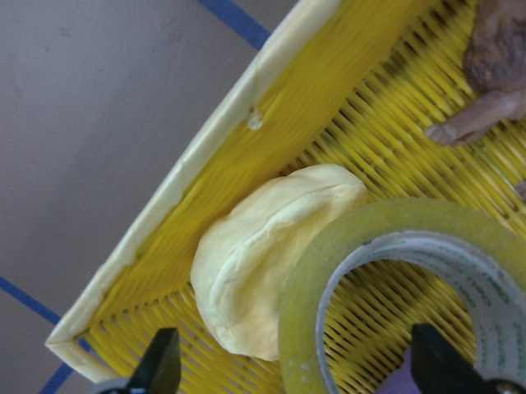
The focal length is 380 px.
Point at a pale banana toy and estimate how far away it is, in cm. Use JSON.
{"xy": [263, 263], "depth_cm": 16.6}
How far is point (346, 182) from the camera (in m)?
0.166
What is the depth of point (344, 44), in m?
0.137
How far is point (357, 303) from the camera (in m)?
0.222
